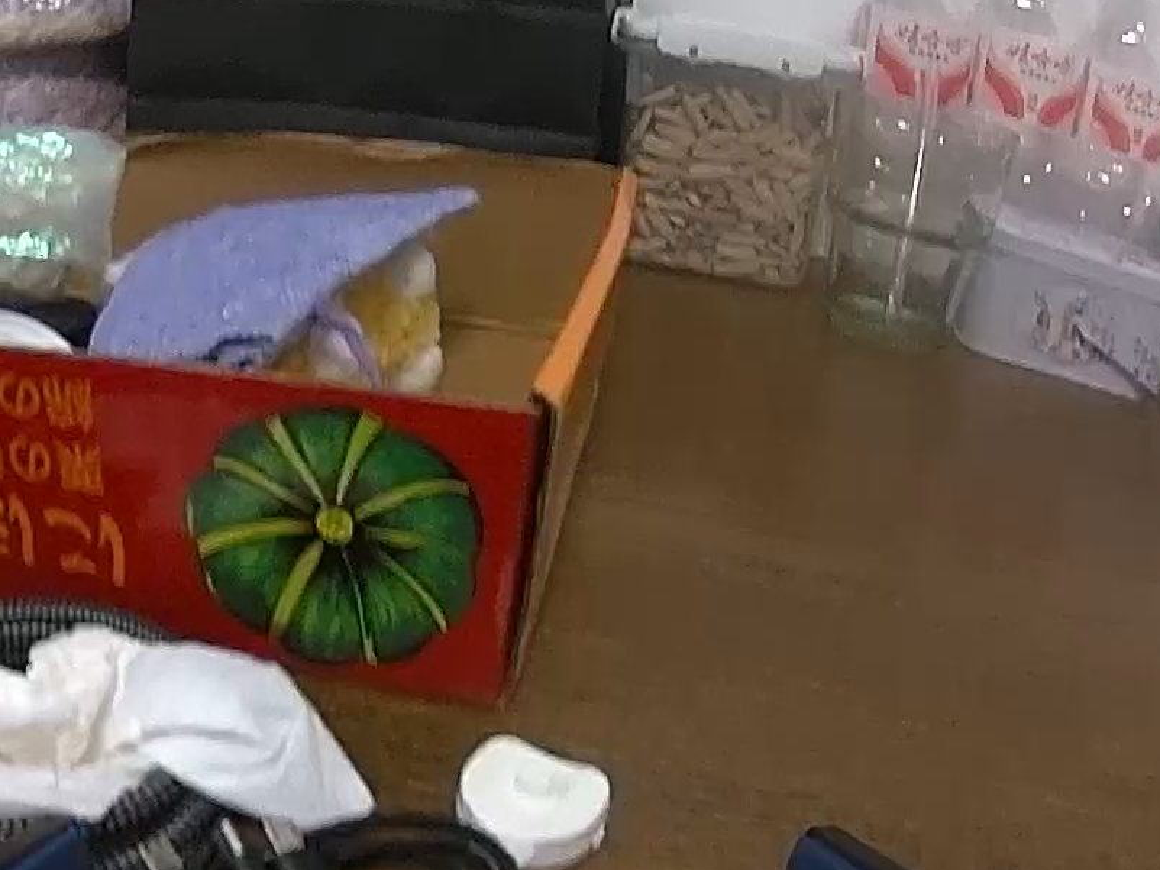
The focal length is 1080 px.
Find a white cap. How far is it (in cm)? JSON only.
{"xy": [530, 798], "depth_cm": 19.3}
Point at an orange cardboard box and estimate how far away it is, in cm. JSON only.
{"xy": [378, 536], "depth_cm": 20.5}
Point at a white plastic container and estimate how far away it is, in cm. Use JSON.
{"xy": [1055, 301], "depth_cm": 43.2}
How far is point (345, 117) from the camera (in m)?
0.506
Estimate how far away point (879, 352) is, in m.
0.442
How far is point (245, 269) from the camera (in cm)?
28.2
